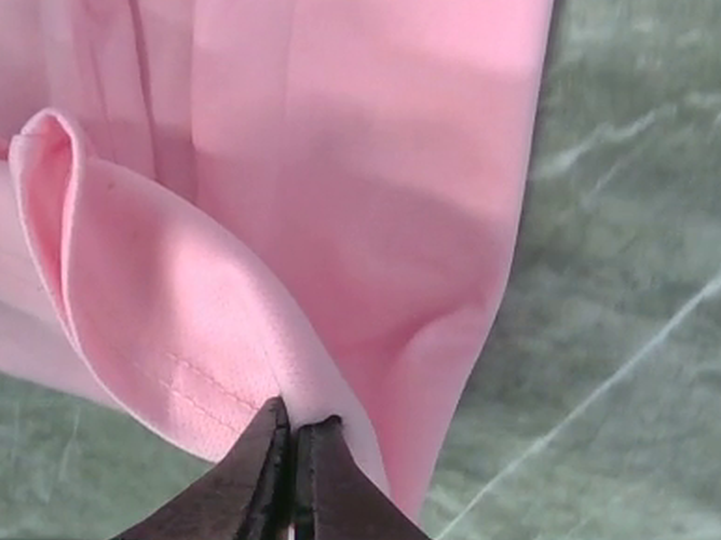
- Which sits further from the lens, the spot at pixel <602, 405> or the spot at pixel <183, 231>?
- the spot at pixel <602, 405>
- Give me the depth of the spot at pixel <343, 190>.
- Close to 0.242 meters.
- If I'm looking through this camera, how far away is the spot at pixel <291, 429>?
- Around 0.124 meters.
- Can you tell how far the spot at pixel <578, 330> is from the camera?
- 0.243 meters or so.
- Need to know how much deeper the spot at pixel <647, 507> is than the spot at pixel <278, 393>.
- The spot at pixel <647, 507> sits 0.113 meters further back.
